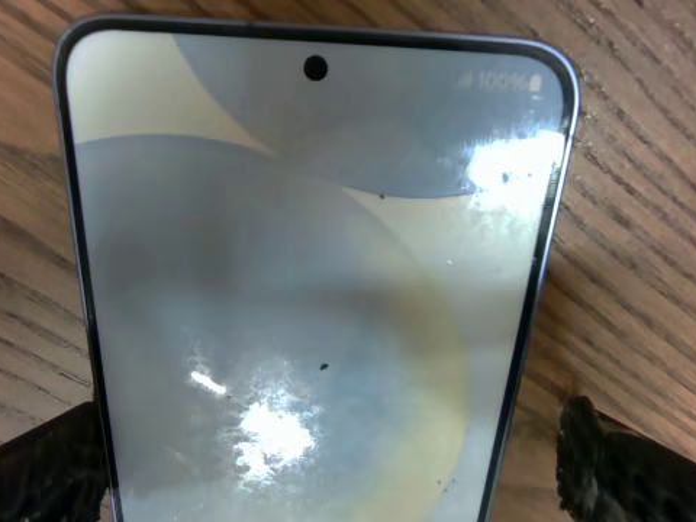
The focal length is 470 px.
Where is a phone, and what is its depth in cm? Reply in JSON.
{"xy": [315, 167], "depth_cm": 7.2}
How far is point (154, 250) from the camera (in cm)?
7.6
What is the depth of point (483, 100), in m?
0.07
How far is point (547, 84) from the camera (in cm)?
6.8
